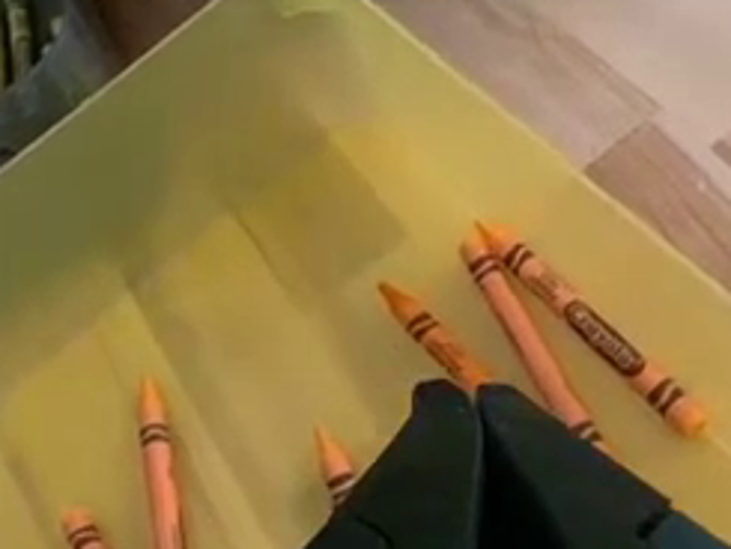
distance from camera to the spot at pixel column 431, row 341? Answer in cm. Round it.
About 29 centimeters from the camera.
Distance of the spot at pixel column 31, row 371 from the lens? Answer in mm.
328 millimeters.
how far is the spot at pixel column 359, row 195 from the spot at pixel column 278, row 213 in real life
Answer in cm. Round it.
Around 3 centimeters, point to point.
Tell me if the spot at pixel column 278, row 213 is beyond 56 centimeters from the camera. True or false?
False
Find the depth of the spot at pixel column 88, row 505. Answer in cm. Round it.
About 30 centimeters.
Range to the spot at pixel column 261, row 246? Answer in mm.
It's roughly 327 millimeters from the lens.
